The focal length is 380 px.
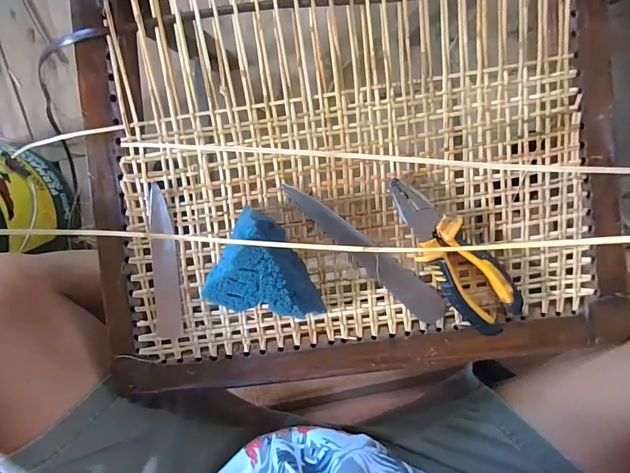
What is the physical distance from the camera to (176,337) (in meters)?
0.354

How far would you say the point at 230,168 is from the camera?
0.324m

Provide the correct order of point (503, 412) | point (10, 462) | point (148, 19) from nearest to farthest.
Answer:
point (148, 19) → point (10, 462) → point (503, 412)

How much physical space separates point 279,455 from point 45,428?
0.691 feet

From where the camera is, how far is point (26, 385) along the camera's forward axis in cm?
33.3

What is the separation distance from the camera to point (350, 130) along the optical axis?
0.319 metres

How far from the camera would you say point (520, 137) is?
0.323 m

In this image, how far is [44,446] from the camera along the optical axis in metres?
0.340

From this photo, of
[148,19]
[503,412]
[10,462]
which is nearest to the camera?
[148,19]

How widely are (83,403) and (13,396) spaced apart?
5.6cm

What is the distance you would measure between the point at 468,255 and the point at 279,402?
40.8 centimetres

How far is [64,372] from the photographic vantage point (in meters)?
0.356

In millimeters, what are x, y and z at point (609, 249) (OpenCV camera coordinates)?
(266, 11, 344)

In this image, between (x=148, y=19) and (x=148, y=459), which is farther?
(x=148, y=459)

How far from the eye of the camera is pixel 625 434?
334 mm

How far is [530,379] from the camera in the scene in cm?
40.9

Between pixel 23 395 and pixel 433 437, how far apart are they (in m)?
0.406

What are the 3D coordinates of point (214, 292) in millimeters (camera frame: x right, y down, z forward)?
(-78, 43, 294)

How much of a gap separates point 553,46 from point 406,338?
0.922 feet

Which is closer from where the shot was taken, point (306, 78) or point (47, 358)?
point (306, 78)

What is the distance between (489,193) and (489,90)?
0.286ft

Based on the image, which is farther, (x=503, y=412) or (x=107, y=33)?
(x=503, y=412)

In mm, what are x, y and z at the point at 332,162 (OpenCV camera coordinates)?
(16, -65, 325)
